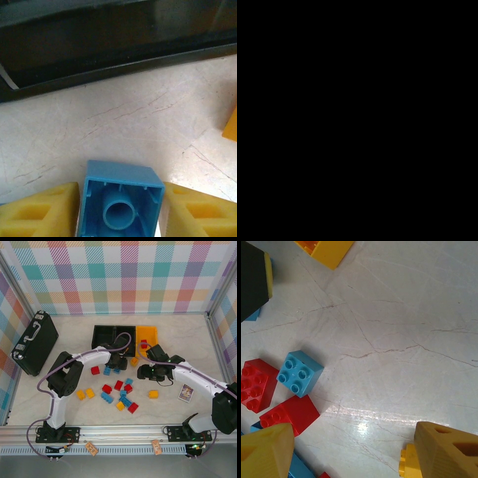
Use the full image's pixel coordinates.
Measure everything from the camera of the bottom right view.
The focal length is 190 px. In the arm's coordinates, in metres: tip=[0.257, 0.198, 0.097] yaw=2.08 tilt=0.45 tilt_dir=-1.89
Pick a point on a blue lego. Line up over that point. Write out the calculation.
Blue lego: pixel (299, 372)
Going straight down, the gripper lands at: (382, 387)
Gap right in the picture ≈ -0.070 m
Gap up in the picture ≈ 0.015 m
Picture right, in the arm's axes = (cos(yaw), sin(yaw)) = (cos(2.08), sin(2.08)) = (-0.487, 0.873)
Picture up, in the arm's axes = (-sin(yaw), cos(yaw)) = (-0.873, -0.487)
Move = gap right × picture right + gap up × picture up = -0.070 × (-0.487, 0.873) + 0.015 × (-0.873, -0.487) = (0.021, -0.068) m
New position = tip + move = (0.257, 0.198) + (0.021, -0.068) = (0.278, 0.130) m
Length of the move = √(0.021² + (-0.068)²) = 0.071 m
Already lined up (within 0.02 m)? 0.071 ≥ 0.02, so no
